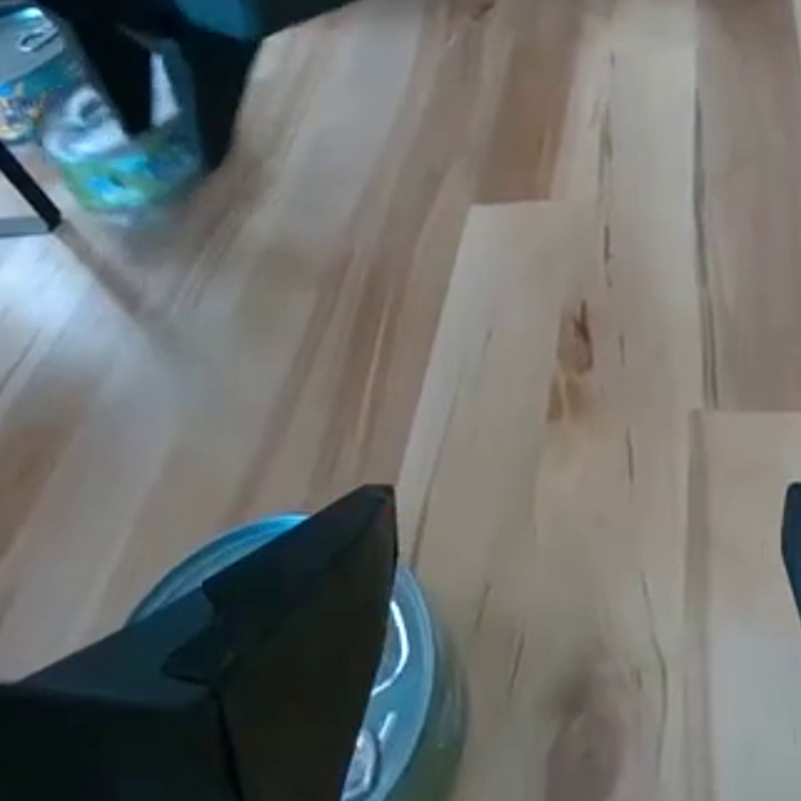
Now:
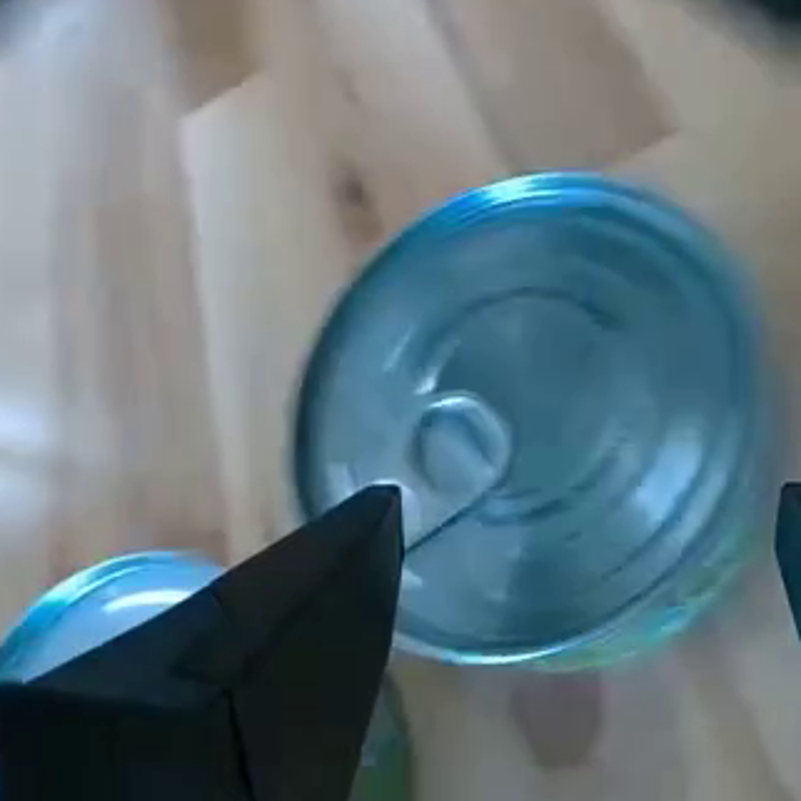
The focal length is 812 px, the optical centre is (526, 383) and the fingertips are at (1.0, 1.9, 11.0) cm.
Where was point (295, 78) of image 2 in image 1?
[573, 217]
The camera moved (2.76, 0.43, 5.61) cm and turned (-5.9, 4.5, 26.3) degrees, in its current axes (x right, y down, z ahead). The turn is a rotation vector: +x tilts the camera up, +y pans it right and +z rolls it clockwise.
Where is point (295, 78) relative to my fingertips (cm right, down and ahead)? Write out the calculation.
Match in image 1: (573, 217)
Lens distortion: small
With the camera's turn undone = (573, 217) rotated by (5.9, -4.5, -26.3) degrees = (412, 141)
Parallax in x = 412 - 295 = 117 px
Pixels from centre = 412 - 526 = -114 px
Depth = (focal length * move right - pixels from centre * move ahead) / parallax = (812 * 2.76 - (-114) * 5.61) / 117 = (2241.12 - (-639.54)) / 117 = 2880.66 / 117 = 24.6 cm
Right of the camera = (x - centre x) * depth / focal length = (295 - 526) * 24.6 / 812 = -7.0 cm
Down from the camera = (y - centre y) * depth / focal length = (78 - 383) * 24.6 / 812 = -9.2 cm
Offset = (right, down, depth) - fingertips = (-7.0, -9.2, 24.6) - (1.0, 1.9, 11.0) = (-8.0, -11.1, 13.6) cm
Is that point where the fingertips would close? no
